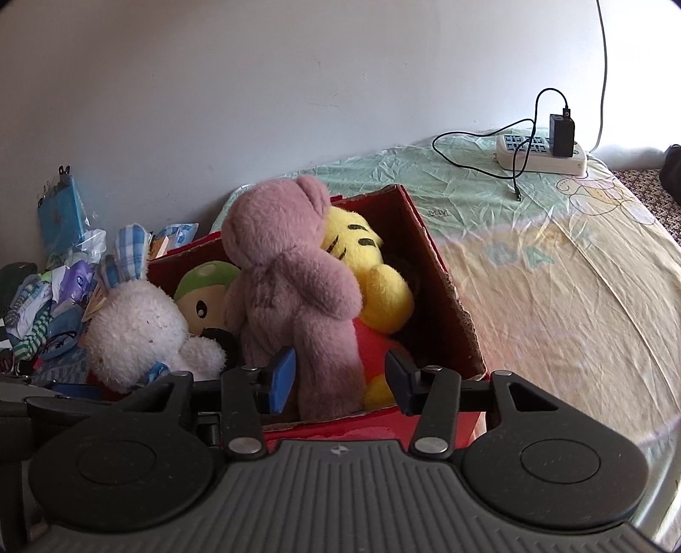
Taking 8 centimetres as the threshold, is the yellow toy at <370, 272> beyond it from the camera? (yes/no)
Yes
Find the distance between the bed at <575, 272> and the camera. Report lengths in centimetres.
29.3 centimetres
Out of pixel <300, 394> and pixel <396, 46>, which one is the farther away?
Pixel <396, 46>
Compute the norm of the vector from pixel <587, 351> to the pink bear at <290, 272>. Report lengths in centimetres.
27.8 centimetres
